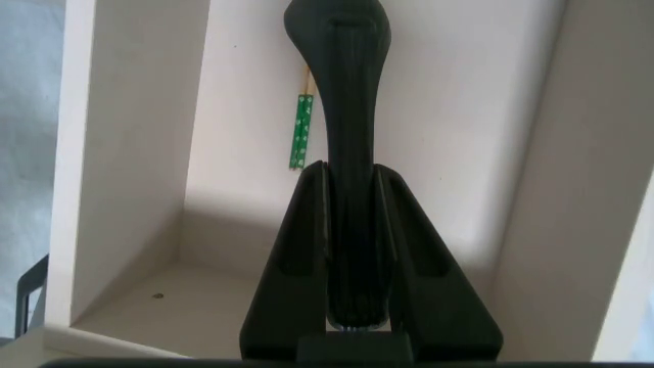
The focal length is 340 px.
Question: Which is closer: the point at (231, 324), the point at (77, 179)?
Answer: the point at (77, 179)

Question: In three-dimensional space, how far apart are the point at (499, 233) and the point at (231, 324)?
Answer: approx. 27 centimeters

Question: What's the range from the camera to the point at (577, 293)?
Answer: approx. 22 centimeters

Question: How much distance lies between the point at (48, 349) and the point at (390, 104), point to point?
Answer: approx. 33 centimeters

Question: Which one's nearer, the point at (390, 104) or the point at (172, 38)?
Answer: the point at (172, 38)

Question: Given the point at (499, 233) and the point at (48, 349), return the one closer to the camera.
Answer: the point at (48, 349)

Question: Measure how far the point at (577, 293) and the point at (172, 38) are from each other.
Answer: approx. 36 centimeters

